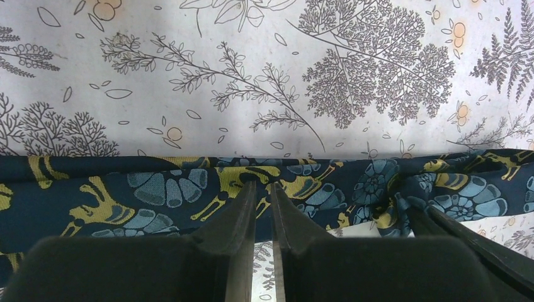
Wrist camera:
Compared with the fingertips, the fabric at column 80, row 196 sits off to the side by 3.3 in to the left.
